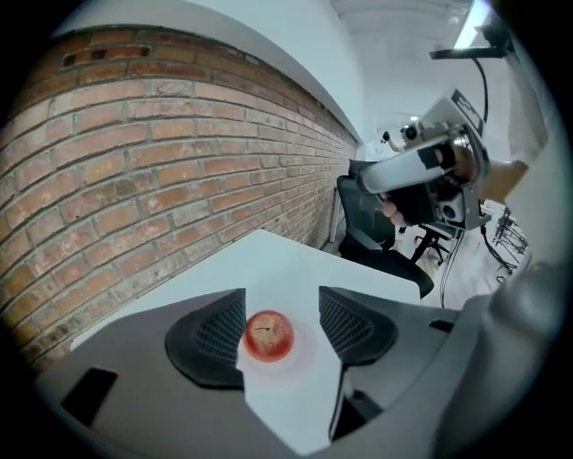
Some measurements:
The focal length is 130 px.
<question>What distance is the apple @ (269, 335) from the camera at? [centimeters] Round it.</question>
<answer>About 15 centimeters</answer>
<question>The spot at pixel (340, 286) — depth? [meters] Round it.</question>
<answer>About 0.30 meters</answer>
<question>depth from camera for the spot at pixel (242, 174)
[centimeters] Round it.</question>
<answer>About 44 centimeters</answer>
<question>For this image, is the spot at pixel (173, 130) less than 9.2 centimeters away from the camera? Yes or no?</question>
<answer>No</answer>
